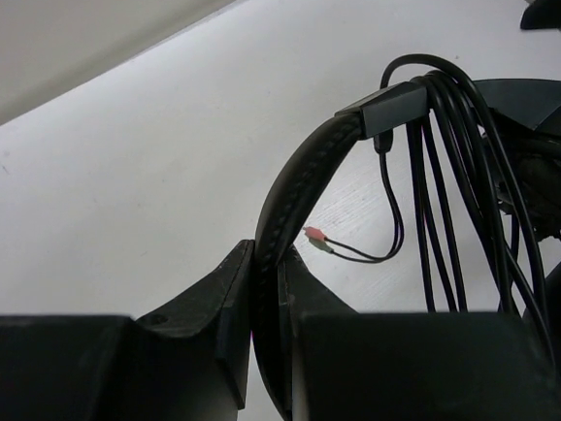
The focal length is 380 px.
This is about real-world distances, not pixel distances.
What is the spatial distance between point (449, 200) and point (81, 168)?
491mm

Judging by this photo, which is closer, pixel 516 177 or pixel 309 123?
pixel 516 177

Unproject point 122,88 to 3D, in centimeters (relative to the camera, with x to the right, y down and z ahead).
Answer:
(-22.6, -17.5, 54.5)

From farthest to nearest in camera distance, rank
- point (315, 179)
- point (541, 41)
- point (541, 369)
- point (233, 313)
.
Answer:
point (541, 41), point (315, 179), point (233, 313), point (541, 369)

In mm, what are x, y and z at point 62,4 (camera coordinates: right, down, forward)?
(-265, -251, 460)

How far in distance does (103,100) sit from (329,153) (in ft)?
1.690

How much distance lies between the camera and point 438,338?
3.3 cm

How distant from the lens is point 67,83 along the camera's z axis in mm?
547

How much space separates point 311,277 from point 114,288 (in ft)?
1.378

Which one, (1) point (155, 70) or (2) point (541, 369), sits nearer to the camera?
(2) point (541, 369)

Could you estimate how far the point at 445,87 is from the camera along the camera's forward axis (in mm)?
125

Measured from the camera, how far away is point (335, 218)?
488 millimetres

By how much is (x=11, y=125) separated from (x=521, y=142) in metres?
0.611

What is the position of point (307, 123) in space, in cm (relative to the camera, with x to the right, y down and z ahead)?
(3.7, -12.1, 53.0)

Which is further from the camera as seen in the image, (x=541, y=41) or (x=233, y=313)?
(x=541, y=41)

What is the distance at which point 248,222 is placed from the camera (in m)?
0.487

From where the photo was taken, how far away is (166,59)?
561 mm

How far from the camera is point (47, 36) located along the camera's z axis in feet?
1.578

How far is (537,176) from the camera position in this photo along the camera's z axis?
13.2 cm

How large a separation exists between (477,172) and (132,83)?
1.756ft

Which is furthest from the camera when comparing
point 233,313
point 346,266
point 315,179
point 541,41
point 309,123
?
point 541,41

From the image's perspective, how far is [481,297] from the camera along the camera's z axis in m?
0.458

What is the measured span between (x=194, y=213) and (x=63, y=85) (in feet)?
0.915
